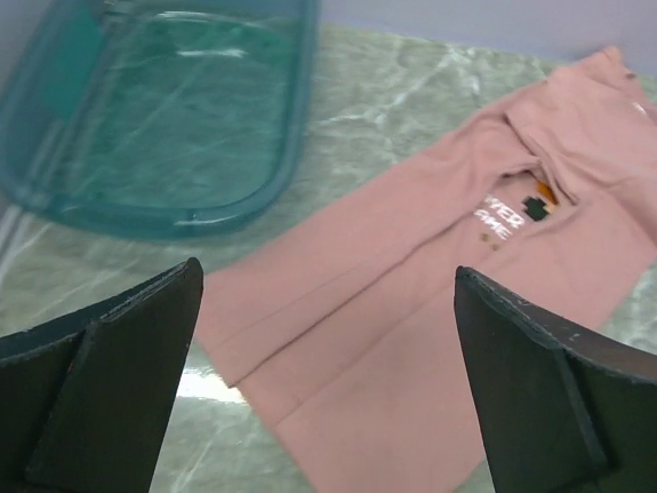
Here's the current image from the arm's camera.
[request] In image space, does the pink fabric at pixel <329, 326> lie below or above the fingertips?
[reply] Below
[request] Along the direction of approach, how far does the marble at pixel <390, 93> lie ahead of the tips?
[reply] 383 millimeters
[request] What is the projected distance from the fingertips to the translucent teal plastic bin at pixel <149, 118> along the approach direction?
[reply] 305 millimeters
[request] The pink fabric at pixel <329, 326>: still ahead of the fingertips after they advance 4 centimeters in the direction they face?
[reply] Yes
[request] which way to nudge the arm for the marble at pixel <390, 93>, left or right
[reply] Right
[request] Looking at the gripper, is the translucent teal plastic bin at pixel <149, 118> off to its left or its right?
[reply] Left
